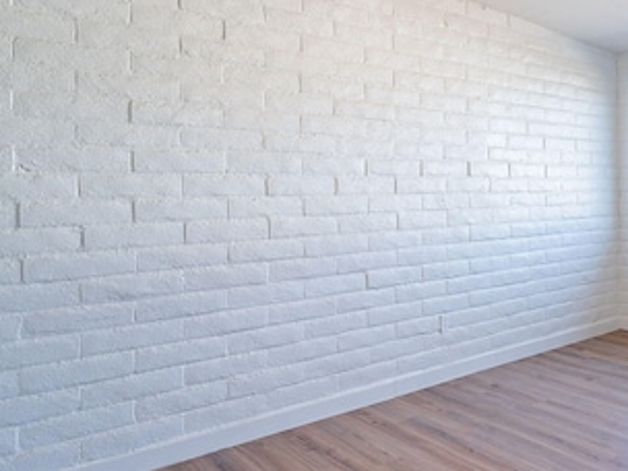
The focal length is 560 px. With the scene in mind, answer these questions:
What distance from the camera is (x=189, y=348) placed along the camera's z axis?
2.74m

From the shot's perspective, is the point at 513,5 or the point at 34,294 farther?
the point at 513,5

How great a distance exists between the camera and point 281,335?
2967mm

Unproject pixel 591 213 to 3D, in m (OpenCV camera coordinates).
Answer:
(2.32, -0.18, 4.31)

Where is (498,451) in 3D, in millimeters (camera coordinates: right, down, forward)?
(885, 1010, 2610)

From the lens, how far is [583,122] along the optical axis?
4.23 meters

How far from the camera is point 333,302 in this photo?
311cm

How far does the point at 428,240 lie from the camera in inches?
134

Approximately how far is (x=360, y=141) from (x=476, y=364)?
5.66 feet

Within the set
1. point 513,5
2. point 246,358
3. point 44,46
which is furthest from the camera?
point 513,5

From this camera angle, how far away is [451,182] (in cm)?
348

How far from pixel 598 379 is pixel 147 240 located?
2.81 meters

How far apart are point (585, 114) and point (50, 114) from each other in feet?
12.4

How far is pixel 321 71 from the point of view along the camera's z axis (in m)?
2.95

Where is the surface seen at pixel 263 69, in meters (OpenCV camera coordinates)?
(-0.23, -0.83, 2.79)

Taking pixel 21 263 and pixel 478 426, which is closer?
pixel 21 263

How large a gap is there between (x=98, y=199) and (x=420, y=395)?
2067 mm

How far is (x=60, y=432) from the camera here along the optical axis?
8.23ft

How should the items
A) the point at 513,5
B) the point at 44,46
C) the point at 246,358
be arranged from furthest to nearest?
the point at 513,5 > the point at 246,358 > the point at 44,46

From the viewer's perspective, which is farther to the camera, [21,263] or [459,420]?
[459,420]

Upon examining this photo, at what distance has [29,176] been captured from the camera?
2.37 m

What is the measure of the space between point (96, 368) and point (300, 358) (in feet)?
3.12

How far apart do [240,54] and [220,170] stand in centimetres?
57
